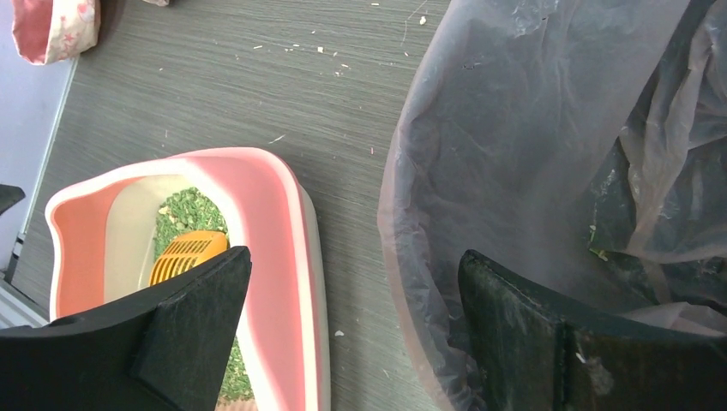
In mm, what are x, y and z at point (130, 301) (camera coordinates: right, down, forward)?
(-55, 22, 88)

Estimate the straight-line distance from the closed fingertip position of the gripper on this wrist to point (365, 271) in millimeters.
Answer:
259

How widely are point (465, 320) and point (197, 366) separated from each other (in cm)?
9.0

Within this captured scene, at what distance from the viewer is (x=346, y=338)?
406 millimetres

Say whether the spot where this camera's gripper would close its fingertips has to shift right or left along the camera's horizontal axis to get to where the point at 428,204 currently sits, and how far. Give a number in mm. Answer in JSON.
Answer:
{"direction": "right", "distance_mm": 30}

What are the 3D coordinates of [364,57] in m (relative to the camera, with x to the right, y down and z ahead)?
(0.007, -0.173, 0.421)

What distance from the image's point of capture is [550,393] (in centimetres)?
7.7

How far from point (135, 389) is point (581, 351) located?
0.086 metres

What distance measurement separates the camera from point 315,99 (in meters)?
0.441

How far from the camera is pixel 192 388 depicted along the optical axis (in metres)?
0.099

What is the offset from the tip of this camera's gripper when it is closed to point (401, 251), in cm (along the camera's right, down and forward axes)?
(1.7, -0.4, -2.6)

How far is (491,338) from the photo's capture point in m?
0.111

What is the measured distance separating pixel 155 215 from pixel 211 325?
1.395 feet

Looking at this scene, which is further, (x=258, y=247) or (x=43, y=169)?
(x=43, y=169)

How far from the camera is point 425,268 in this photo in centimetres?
12.3

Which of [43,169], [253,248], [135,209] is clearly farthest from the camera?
[43,169]

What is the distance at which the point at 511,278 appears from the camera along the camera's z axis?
0.105 m

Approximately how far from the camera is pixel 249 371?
0.964ft

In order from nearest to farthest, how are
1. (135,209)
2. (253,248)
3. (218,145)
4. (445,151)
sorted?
(445,151) < (253,248) < (135,209) < (218,145)

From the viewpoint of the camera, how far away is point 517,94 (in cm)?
14.7

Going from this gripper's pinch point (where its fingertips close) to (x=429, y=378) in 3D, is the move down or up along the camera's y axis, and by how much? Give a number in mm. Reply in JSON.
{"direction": "down", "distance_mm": 37}

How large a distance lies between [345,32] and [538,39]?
13.56 inches

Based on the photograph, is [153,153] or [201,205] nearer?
[201,205]

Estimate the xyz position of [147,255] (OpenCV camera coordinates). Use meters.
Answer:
(-0.274, 0.059, 0.476)

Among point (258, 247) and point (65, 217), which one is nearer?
point (258, 247)

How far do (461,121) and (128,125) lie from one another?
57.1 cm

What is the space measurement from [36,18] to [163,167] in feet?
1.417
